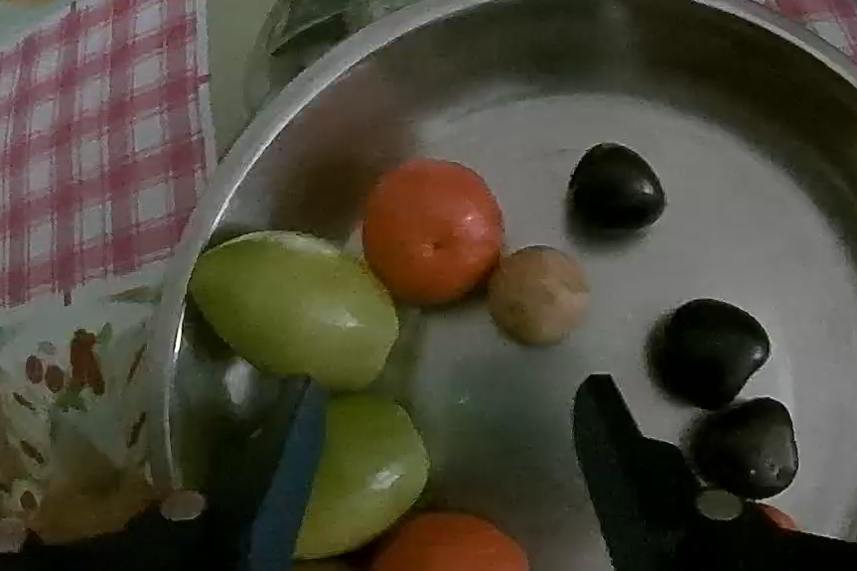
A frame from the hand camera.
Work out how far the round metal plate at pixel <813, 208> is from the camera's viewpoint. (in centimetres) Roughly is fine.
About 16 cm from the camera.

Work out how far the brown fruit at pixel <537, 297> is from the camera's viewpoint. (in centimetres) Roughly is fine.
About 14 cm from the camera.

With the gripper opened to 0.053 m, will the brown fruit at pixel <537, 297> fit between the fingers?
Yes.

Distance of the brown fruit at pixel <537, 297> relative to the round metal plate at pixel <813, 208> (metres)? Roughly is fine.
Roughly 0.09 m.

